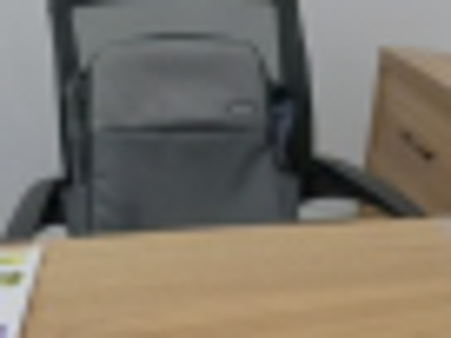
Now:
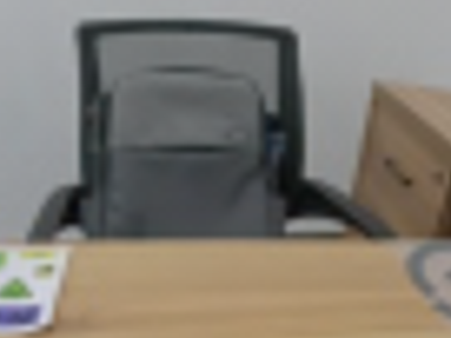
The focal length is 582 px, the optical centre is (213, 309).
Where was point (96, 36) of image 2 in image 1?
[70, 9]
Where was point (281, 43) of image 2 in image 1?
[280, 5]
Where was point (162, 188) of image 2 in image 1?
[156, 174]
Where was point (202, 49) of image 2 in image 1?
[192, 16]
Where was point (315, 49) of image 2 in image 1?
[312, 21]
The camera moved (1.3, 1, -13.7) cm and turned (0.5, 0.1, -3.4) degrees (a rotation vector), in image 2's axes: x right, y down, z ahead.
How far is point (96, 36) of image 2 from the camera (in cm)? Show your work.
In image 1: (70, 9)
Lens distortion: too large to triangulate
Depth by eye ≈ 96.9 cm
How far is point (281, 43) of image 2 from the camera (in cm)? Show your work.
In image 1: (280, 5)
Lens distortion: too large to triangulate
Depth by eye ≈ 105.2 cm
